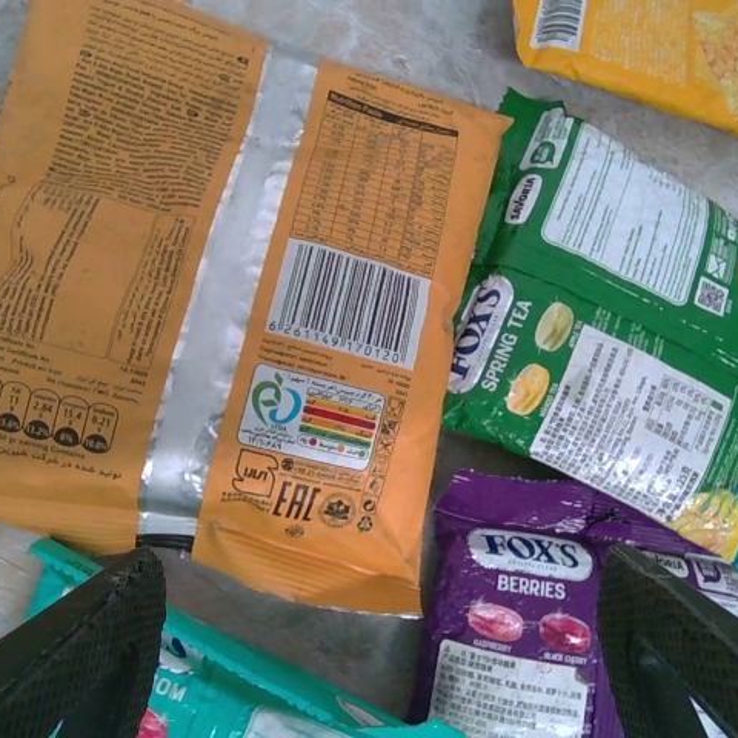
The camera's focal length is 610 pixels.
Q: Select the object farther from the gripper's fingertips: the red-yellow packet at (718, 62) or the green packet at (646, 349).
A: red-yellow packet
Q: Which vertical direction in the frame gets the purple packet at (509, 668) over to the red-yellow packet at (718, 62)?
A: up
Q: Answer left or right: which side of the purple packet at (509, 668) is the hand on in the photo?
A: left
